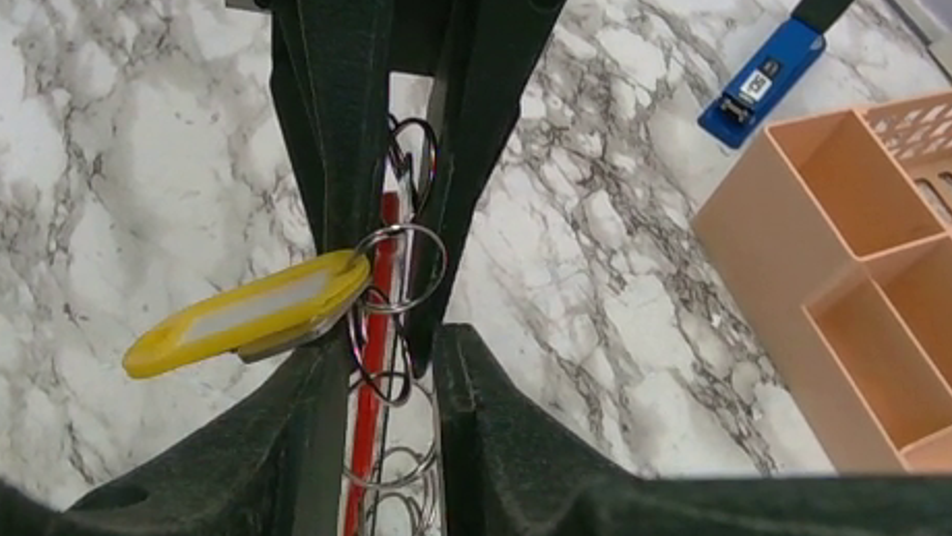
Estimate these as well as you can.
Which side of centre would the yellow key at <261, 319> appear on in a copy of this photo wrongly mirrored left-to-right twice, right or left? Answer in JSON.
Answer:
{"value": "left"}
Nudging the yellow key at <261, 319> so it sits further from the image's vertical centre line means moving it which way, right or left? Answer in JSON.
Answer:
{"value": "left"}
